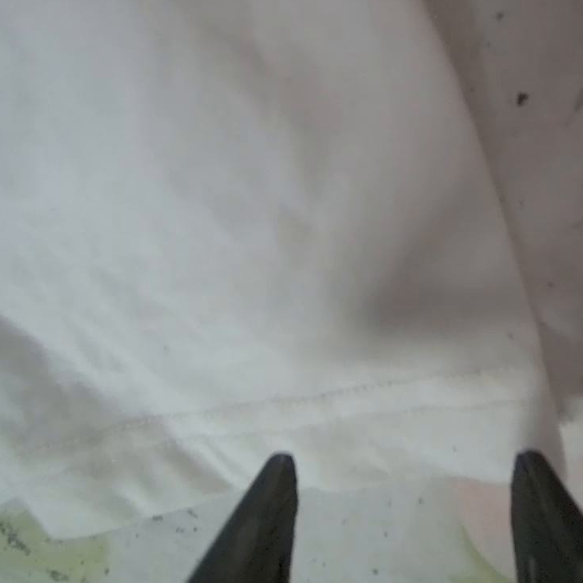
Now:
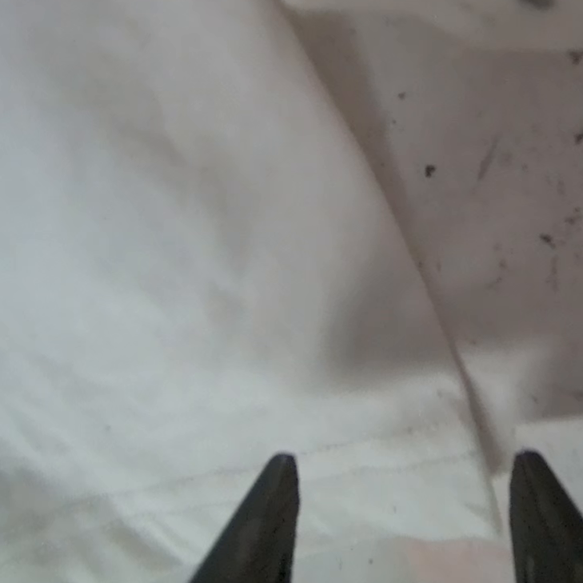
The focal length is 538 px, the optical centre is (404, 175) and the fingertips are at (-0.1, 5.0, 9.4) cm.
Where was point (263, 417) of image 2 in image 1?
[325, 349]
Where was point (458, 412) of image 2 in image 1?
[529, 355]
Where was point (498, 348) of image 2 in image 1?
[577, 292]
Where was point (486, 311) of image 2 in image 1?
[568, 253]
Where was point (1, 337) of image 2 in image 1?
[73, 248]
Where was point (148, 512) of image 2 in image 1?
[201, 435]
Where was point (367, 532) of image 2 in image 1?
[423, 469]
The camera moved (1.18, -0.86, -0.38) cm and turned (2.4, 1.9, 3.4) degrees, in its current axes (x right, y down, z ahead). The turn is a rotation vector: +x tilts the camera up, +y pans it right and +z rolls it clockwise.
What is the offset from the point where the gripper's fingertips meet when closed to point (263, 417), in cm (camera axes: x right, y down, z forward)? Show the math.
Same point in image 1: (325, 349)
Lens distortion: small
With the camera's turn undone = (325, 349) rotated by (-2.4, -1.9, -3.4) degrees = (317, 380)
Parallax in x = 317 - 263 = 54 px
Pixels from centre = 317 - 404 = -87 px
Depth = (focal length · move right - pixels from centre · move ahead) / parallax = (538 · 1.18 - (-87) · (-0.38)) / 54 = (634.84 - 33.06) / 54 = 601.78 / 54 = 11.1 cm
Right of the camera ≈ -2.9 cm
Down from the camera ≈ 4.6 cm
Offset = (right, down, depth) - fingertips = (-2.9, 4.6, 11.1) - (-0.1, 5.0, 9.4) = (-2.8, -0.4, 1.7) cm
Would the fingertips close on that exact spot? no
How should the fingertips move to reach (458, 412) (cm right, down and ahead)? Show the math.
Same point in image 1: (529, 355)
Lens distortion: small
With the camera's turn undone = (529, 355) rotated by (-2.4, -1.9, -3.4) degrees = (523, 372)
Parallax in x = 523 - 458 = 65 px
Pixels from centre = 523 - 404 = 119 px
Depth = (focal length · move right - pixels from centre · move ahead) / parallax = (538 · 1.18 - 119 · (-0.38)) / 65 = (634.84 - (-45.22)) / 65 = 680.06 / 65 = 10.5 cm
Right of the camera ≈ 1.1 cm
Down from the camera ≈ 4.3 cm
Offset = (right, down, depth) - fingertips = (1.1, 4.3, 10.5) - (-0.1, 5.0, 9.4) = (1.2, -0.7, 1.1) cm
Would the fingertips close on that exact spot? maybe
